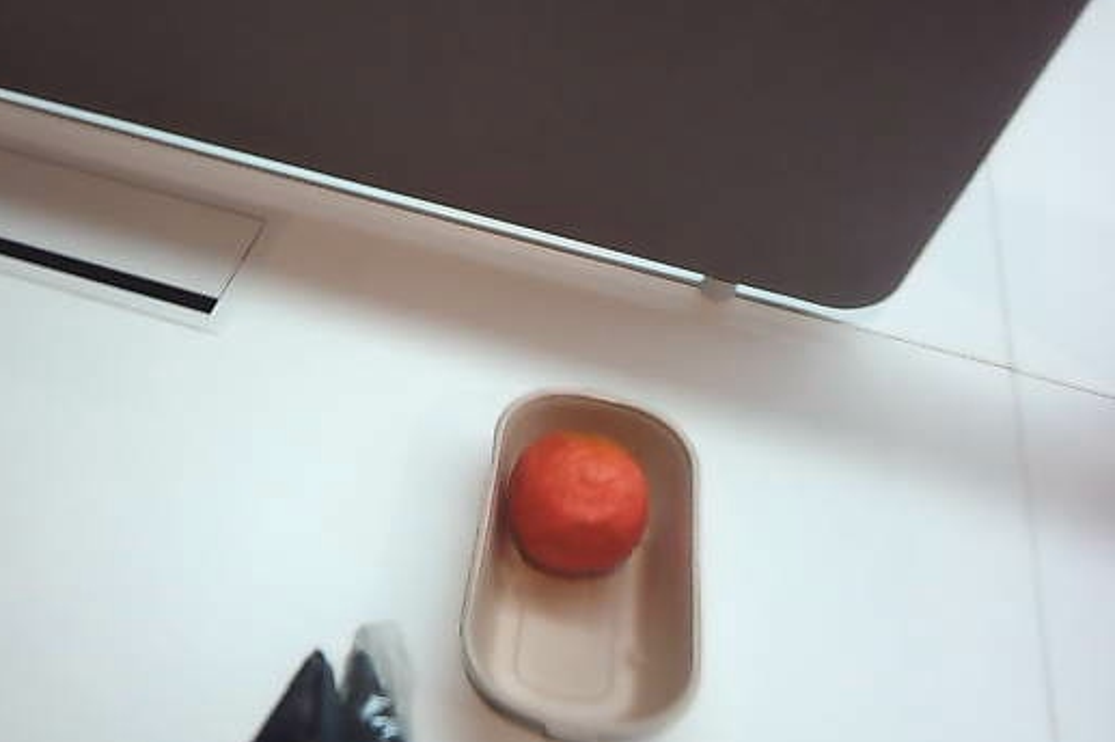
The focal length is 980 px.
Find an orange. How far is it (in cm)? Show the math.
Position in the image: (576, 490)
Edges: (577, 432), (577, 574)
Apparent span = 574 - 432 = 142 px
True span ≈ 6.9 cm
Depth = focal length · true span / apparent span = 980 · 6.9 / 142 = 47.6 cm
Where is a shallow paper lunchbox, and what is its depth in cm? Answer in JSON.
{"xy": [589, 658], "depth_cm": 49.1}
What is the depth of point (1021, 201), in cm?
73.8
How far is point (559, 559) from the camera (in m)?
0.478
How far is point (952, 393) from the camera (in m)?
0.616
